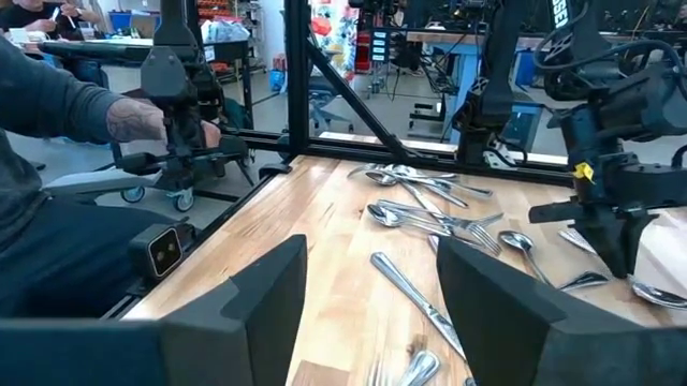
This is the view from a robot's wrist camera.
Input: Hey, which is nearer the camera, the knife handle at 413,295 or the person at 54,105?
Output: Looks like the knife handle.
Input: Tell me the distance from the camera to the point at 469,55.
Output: The point at 469,55 sits about 199.8 cm away.
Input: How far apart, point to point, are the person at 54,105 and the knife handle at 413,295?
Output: Straight line: 60.1 cm.
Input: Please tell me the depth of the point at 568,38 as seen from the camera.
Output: Estimated at 44.1 cm.
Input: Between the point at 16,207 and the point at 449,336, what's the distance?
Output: I get 65.8 cm.
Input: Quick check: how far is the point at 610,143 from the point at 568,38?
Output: Straight line: 14.6 cm.
